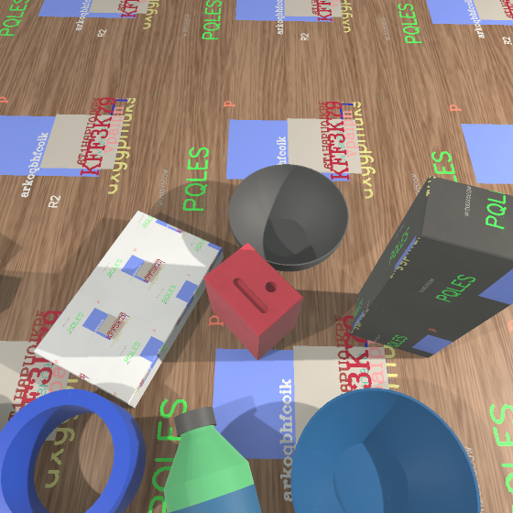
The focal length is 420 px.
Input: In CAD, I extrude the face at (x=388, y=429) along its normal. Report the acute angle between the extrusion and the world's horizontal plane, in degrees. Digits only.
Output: 44
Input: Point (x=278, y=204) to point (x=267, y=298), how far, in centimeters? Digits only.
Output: 14.5
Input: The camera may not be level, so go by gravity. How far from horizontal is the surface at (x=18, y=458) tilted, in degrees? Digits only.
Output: 90
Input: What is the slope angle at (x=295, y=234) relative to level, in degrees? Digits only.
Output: 0
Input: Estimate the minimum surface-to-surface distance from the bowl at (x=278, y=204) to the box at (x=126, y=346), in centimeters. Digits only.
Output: 1.6
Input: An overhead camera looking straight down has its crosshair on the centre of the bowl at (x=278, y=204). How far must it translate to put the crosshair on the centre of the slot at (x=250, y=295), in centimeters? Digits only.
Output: 9.9
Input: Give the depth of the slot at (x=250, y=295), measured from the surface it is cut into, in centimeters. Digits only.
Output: 0.4
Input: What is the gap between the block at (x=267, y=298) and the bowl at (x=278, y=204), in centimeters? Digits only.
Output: 0.4
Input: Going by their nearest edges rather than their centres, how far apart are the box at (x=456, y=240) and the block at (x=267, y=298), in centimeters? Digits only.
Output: 5.0
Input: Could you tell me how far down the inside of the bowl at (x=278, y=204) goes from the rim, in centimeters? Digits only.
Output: 4.7
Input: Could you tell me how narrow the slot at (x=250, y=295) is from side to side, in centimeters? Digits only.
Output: 0.7
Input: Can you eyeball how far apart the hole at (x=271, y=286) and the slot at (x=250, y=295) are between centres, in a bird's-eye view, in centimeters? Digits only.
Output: 1.7
